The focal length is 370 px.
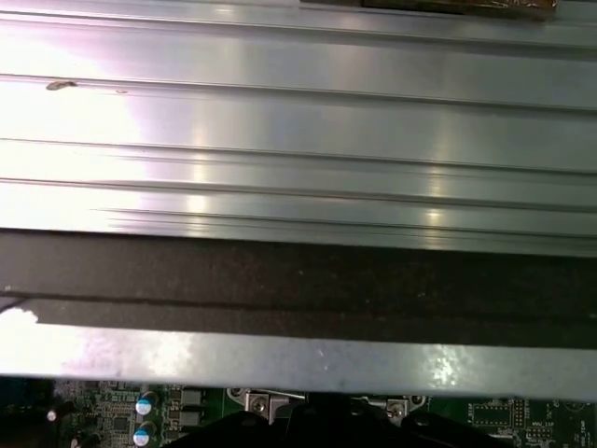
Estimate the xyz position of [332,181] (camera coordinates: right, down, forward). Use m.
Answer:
(0.022, -0.030, 0.237)

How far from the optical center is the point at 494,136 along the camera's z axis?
0.229 metres

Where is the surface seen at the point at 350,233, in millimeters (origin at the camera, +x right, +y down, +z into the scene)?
(34, 3, 241)

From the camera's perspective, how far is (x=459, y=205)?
23.8 centimetres

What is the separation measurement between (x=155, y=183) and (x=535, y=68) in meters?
0.252

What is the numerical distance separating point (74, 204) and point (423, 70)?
0.240m

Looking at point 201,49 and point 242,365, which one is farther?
point 201,49

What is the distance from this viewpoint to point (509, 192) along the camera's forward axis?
0.236 metres

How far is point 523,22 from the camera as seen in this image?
23.1cm

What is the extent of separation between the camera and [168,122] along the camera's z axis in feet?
0.755

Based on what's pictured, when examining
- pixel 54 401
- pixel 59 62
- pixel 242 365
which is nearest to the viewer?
pixel 242 365

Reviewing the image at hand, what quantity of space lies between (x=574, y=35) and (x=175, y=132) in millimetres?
258

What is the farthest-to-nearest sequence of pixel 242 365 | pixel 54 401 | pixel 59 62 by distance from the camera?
pixel 59 62 > pixel 54 401 > pixel 242 365

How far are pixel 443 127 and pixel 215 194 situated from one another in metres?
0.151

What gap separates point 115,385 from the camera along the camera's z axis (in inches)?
7.44

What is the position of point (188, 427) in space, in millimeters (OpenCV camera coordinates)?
(-55, 100, 184)

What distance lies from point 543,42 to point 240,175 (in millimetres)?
209

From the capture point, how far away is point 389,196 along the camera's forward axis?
0.239 m

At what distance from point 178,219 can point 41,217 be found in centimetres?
8.9

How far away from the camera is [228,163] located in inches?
9.24

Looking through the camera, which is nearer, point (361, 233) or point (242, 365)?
point (242, 365)

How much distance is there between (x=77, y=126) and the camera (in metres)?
0.230

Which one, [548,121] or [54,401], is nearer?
[54,401]
